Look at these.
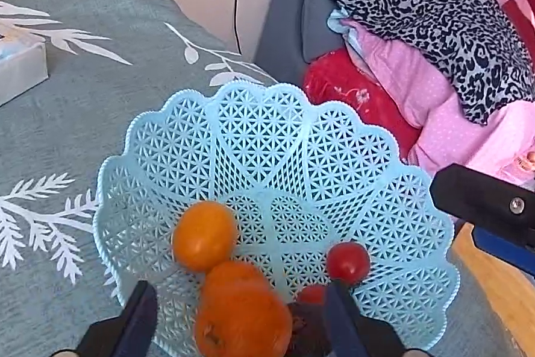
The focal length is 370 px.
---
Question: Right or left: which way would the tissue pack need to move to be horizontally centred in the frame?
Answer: right

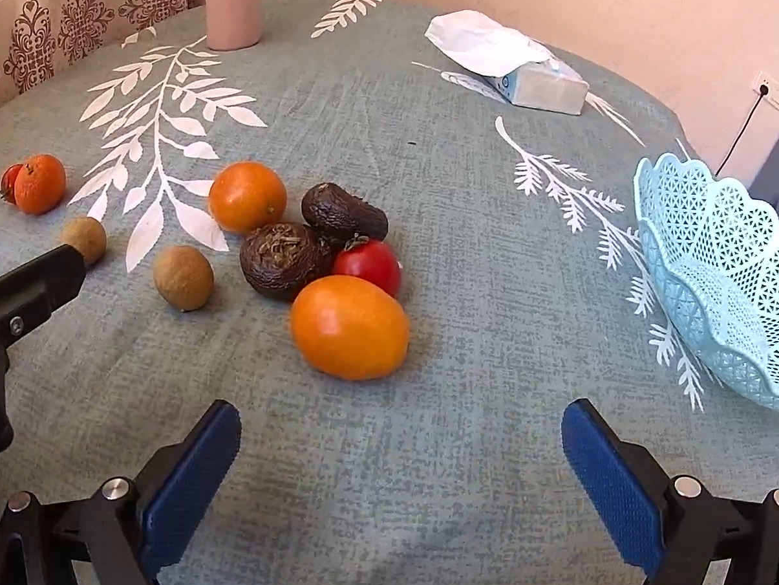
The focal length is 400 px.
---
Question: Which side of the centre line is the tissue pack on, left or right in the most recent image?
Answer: right

